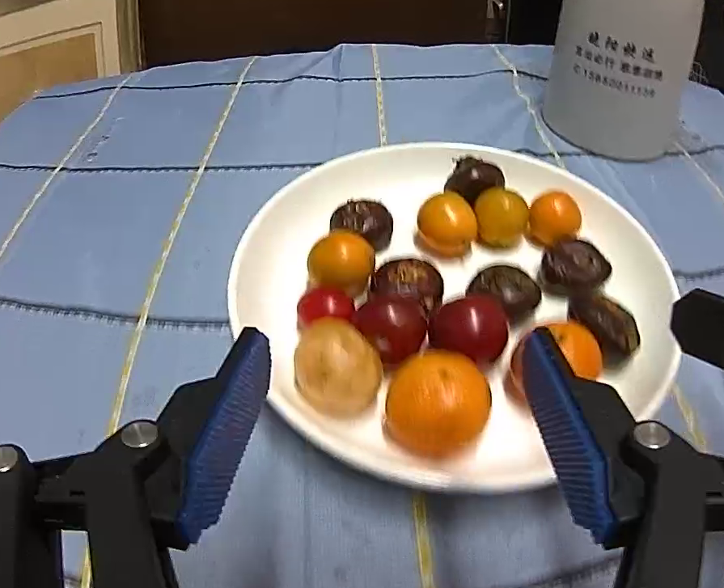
<question>distance camera pixel (181, 350)
Tell me briefly.</question>
<answer>In camera coordinates, pixel (181, 350) has a depth of 27.8 centimetres.</answer>
<question>Estimate the distance from the camera to pixel (263, 223). Tell me briefly.</question>
<answer>The depth of pixel (263, 223) is 29.6 centimetres.</answer>
<question>Quick one: pixel (130, 199) nearer the lens than pixel (143, 121)? Write 1 for yes and 0 for no.</question>
<answer>1</answer>
<question>Would you say pixel (31, 254) or pixel (628, 289) is farther from the camera? Answer in a sentence.</question>
<answer>Seen from the camera, of pixel (31, 254) and pixel (628, 289) the further one is pixel (31, 254).</answer>
<question>Estimate the distance from the camera to pixel (49, 242). Tell me briefly.</question>
<answer>Measured from the camera, pixel (49, 242) is 33.8 centimetres away.</answer>
<question>How far does pixel (181, 350) sit from pixel (263, 223)? Answer in a sentence.</question>
<answer>A straight line from pixel (263, 223) to pixel (181, 350) would be 9.1 centimetres long.</answer>
<question>Compute the norm of the vector from pixel (143, 121) to pixel (31, 254). Tell me briefly.</question>
<answer>From pixel (143, 121) to pixel (31, 254) it is 20.4 centimetres.</answer>
